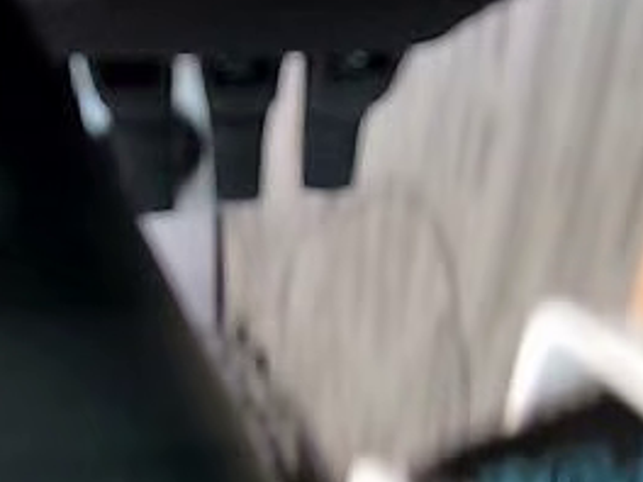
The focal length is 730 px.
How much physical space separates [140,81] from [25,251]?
58 millimetres

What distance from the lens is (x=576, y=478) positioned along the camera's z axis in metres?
0.404

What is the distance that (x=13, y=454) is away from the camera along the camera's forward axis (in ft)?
0.240

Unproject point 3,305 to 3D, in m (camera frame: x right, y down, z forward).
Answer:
(-0.031, 0.006, 0.069)

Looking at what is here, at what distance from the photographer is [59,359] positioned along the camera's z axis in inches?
2.86

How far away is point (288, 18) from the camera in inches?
3.62

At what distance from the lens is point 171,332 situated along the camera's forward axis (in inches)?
3.31

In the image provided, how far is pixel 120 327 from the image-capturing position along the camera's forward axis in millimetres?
77

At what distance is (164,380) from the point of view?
0.269ft

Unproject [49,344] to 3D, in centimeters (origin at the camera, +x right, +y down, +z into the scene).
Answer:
(-2.7, 1.0, 7.2)

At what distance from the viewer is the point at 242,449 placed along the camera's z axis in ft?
0.312

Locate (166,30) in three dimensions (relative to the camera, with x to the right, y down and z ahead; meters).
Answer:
(-0.020, -0.027, 0.092)

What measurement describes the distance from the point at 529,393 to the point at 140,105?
1.241 feet

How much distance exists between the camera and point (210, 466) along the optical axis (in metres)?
0.089
